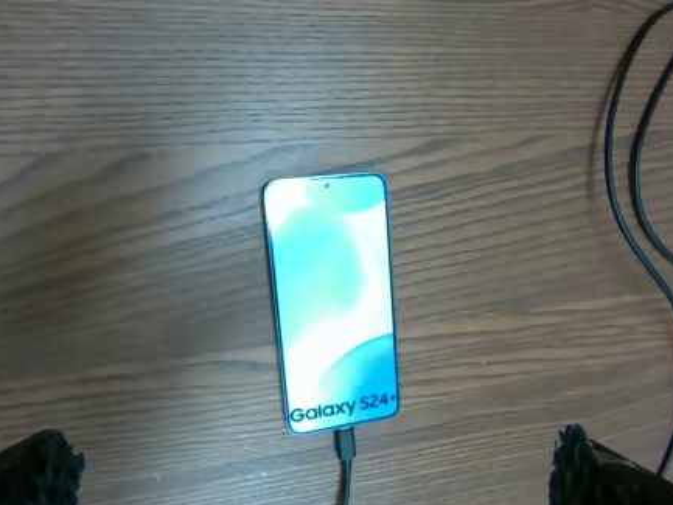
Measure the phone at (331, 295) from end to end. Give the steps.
Real size ≈ 15.6 cm
Endpoints: (323, 176), (340, 425)
Size in pixels = sqrt((340 - 323)^2 + (425 - 176)^2) = 250 px
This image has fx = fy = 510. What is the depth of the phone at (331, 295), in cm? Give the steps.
Distance = focal length * real size / size in pixels = 510 * 15.6 / 250 = 31.8 cm
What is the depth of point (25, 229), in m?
0.27
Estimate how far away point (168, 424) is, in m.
0.30
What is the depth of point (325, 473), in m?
0.34
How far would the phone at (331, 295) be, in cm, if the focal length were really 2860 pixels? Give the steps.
Distance = focal length * real size / size in pixels = 2860 * 15.6 / 250 = 178.5 cm
